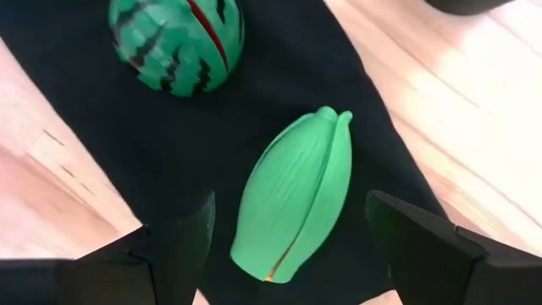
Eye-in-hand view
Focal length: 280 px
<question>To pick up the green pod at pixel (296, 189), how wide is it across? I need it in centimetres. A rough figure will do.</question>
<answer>Around 5 centimetres across.</answer>
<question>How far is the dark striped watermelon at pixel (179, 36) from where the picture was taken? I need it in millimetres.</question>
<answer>Roughly 126 millimetres.</answer>
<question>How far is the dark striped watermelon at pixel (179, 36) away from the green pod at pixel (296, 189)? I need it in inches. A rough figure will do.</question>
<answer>Roughly 3 inches in a straight line.</answer>
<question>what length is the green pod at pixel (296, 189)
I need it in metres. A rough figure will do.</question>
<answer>Maybe 0.09 metres.</answer>
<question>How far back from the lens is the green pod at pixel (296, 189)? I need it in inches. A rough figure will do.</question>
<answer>Estimated at 5 inches.</answer>
